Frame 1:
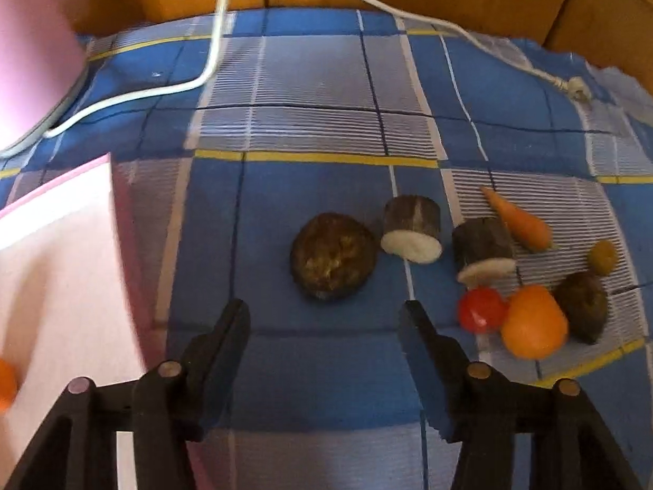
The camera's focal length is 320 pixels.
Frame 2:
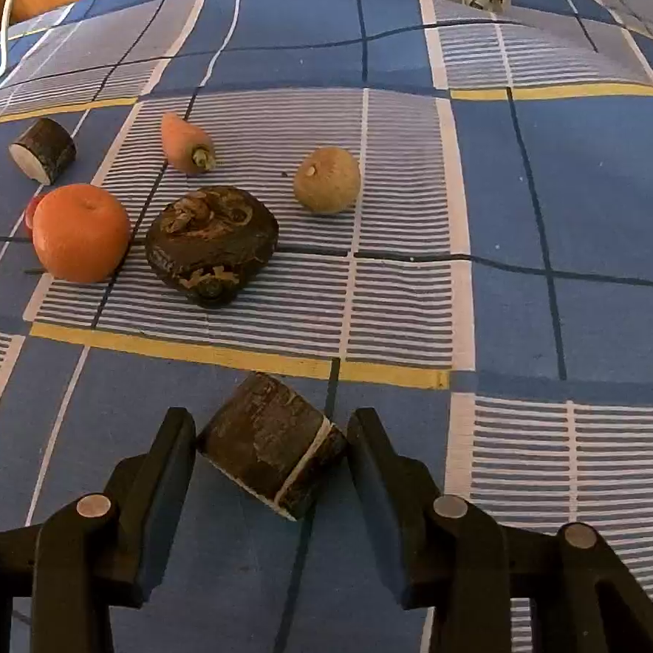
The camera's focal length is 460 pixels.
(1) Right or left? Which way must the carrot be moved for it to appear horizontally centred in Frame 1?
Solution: left
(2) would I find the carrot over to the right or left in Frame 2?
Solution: left
